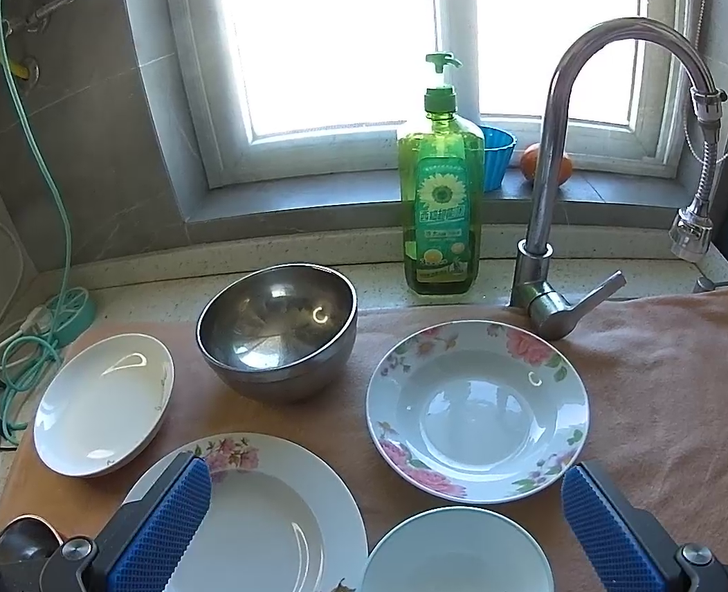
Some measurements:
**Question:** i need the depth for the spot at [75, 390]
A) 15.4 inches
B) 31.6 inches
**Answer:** A

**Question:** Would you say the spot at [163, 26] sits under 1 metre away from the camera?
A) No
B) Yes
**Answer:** B

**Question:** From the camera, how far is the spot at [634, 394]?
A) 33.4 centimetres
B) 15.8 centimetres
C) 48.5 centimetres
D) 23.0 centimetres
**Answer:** A

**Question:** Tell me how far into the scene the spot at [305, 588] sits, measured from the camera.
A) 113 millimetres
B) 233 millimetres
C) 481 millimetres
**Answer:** B

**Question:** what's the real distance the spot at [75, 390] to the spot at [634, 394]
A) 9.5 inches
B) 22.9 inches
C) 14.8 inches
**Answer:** B

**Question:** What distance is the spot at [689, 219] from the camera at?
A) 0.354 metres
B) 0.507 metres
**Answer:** A

